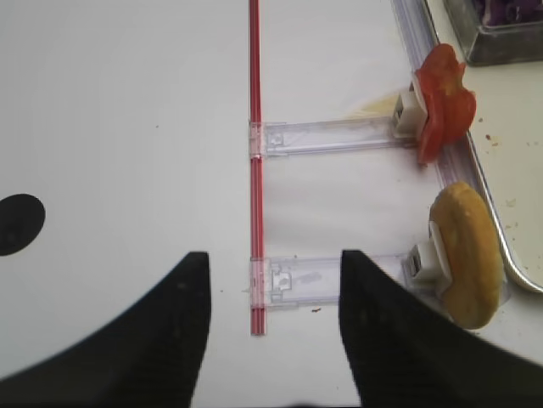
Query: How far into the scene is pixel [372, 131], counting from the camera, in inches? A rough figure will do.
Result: Seen from the camera, pixel [372, 131] lies at a depth of 15 in.
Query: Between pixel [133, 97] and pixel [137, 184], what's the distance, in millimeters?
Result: The 3D distance between pixel [133, 97] and pixel [137, 184] comes to 107 mm.
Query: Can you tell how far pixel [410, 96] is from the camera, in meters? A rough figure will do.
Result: The range from the camera to pixel [410, 96] is 0.35 m.
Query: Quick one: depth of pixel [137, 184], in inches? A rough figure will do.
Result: The camera sees pixel [137, 184] at a depth of 15 in.
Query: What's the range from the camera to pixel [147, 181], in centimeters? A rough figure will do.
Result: In this image, the depth of pixel [147, 181] is roughly 39 cm.
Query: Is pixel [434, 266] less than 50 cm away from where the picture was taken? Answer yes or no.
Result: Yes.
